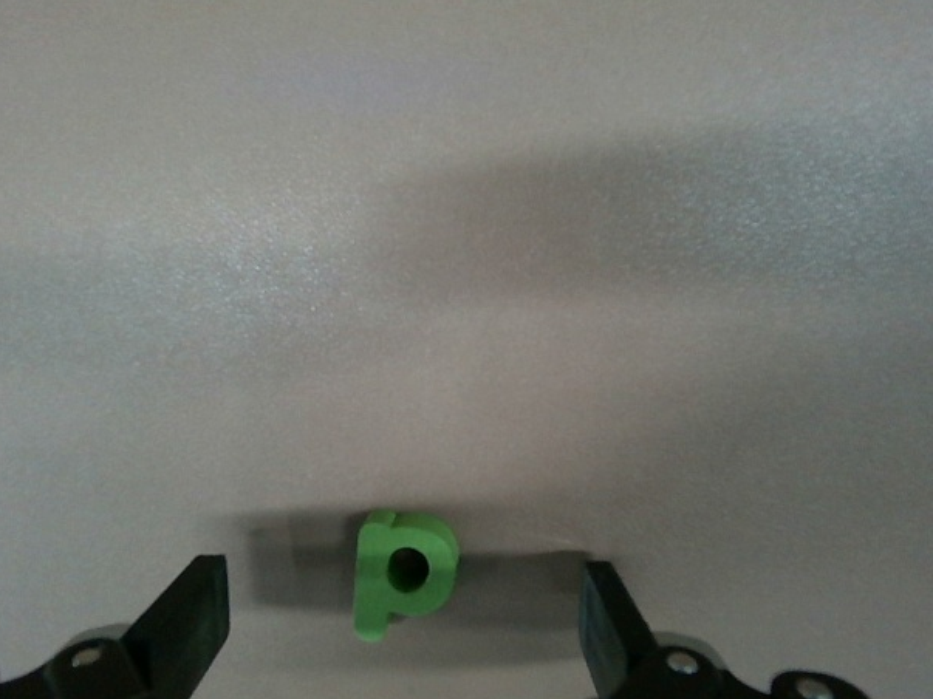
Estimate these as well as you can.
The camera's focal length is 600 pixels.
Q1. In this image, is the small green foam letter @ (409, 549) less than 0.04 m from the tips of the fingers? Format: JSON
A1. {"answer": true}

